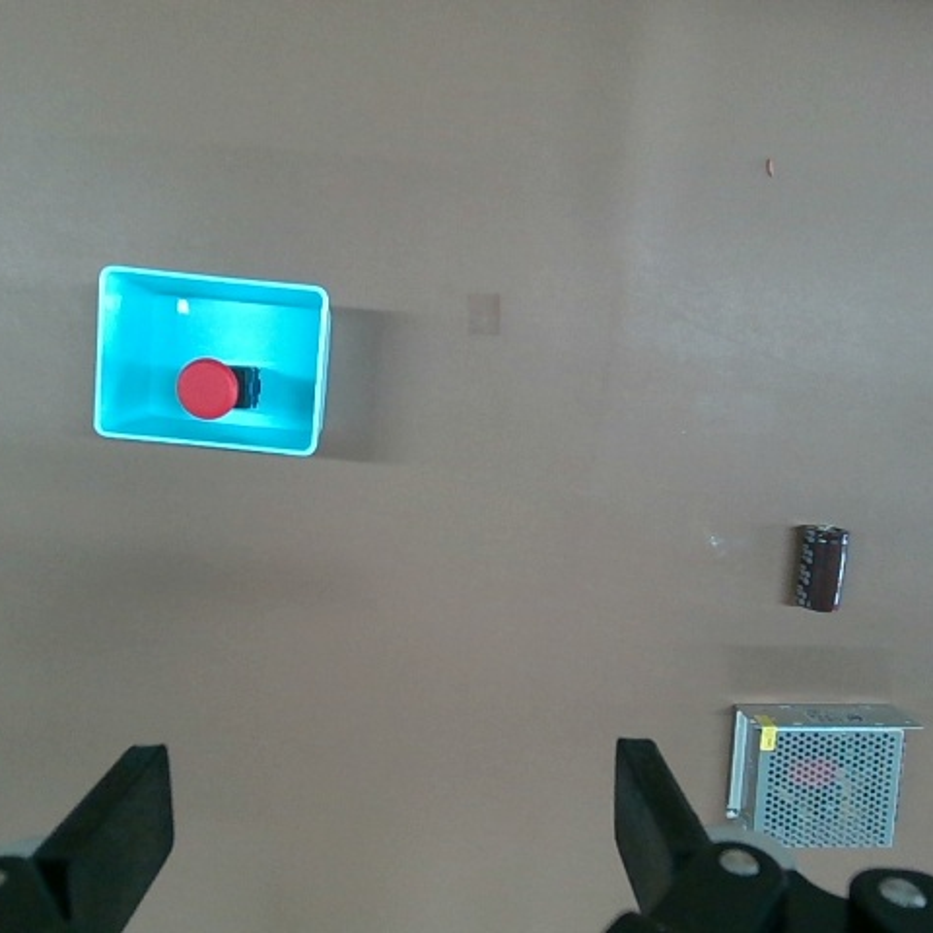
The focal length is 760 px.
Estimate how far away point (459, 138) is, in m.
0.534
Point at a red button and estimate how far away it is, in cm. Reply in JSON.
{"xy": [208, 387], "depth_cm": 47.7}
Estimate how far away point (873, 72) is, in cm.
53.2
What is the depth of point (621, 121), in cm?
53.4
